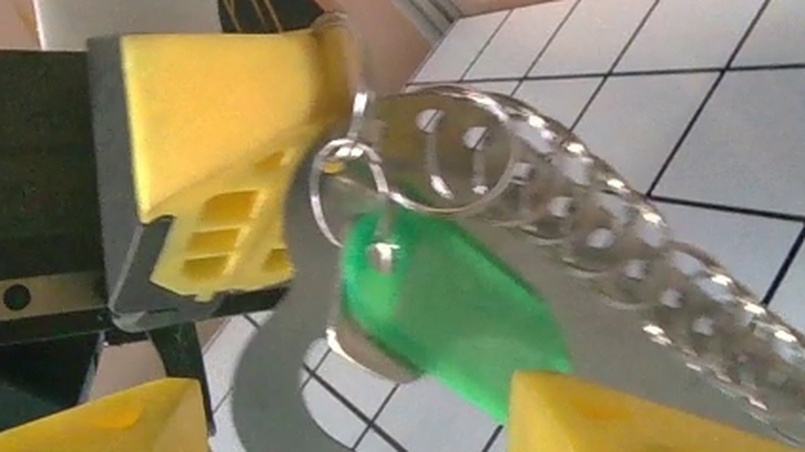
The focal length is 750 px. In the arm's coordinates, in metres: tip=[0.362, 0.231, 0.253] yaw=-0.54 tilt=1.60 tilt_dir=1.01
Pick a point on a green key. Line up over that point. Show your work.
Green key: at (450, 310)
Where the gripper would land: below the image
Gap right in the image: about 0.010 m
Gap up in the image: about 0.021 m
Image right, in the arm's axes = (cos(yaw), sin(yaw)) = (cos(-0.54), sin(-0.54)) = (0.858, -0.514)
Image up, in the arm's axes = (-sin(yaw), cos(yaw)) = (0.514, 0.858)
Move = gap right * image right + gap up * image up = 0.010 * (0.858, -0.514) + 0.021 * (0.514, 0.858) = (0.019, 0.013) m
Goal = tip + move = (0.362, 0.231) + (0.019, 0.013) = (0.381, 0.244) m
Distance to move = sqrt(0.019^2 + 0.013^2) = 0.023 m
Lined up before the move (within 0.02 m)? 0.023 >= 0.02, so no
